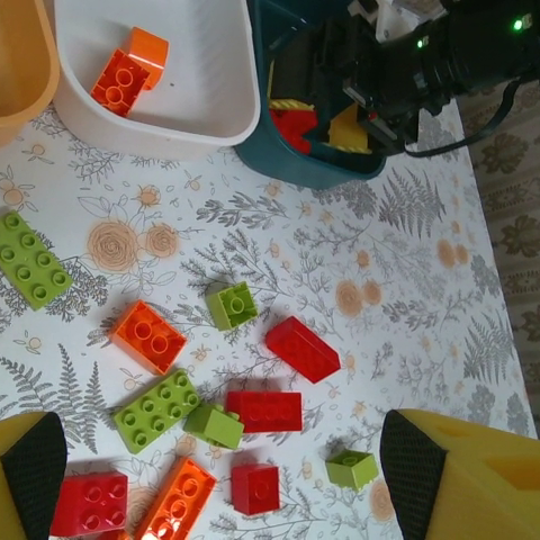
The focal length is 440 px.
- Where would the green brick at (9, 241) land, top or bottom, once the image is given a quarter-turn counterclockwise? Return JSON.
- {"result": "bottom"}
- From the camera's view, the space between the green brick at (9, 241) and the light green lego at (231, 306) lies on which side of the green brick at (9, 241), right or left? Return JSON.
- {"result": "right"}
